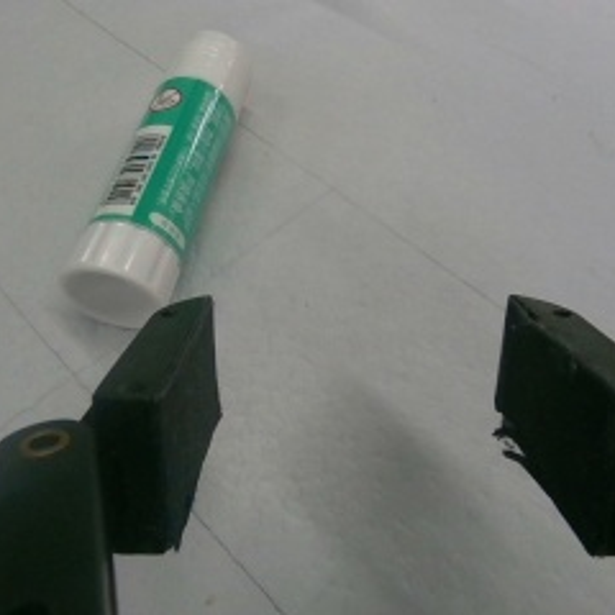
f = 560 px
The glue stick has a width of 2.1 centimeters.
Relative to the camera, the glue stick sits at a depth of 12.4 centimeters.
